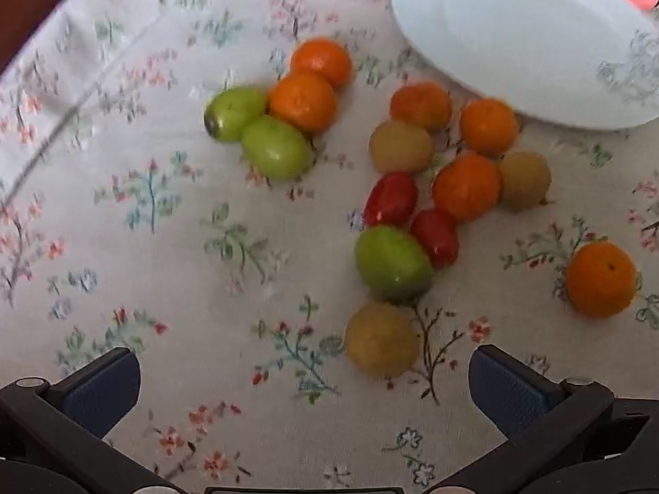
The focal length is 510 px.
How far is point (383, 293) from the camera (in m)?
0.202
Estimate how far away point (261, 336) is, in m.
0.208
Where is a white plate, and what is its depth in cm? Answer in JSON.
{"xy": [529, 31], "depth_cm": 30.3}
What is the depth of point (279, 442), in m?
0.185
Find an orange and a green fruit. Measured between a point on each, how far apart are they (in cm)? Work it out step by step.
Orange: at (600, 276), depth ≈ 18.8 cm
Green fruit: at (393, 264), depth ≈ 19.8 cm
Offset in the image plane ≈ 9.0 cm
Depth offset = 19.8 - 18.8 = 1.0 cm
Total distance = √(offset in the image plane² + depth offset²) = √(9.0² + 1.0²) = 9.1 cm
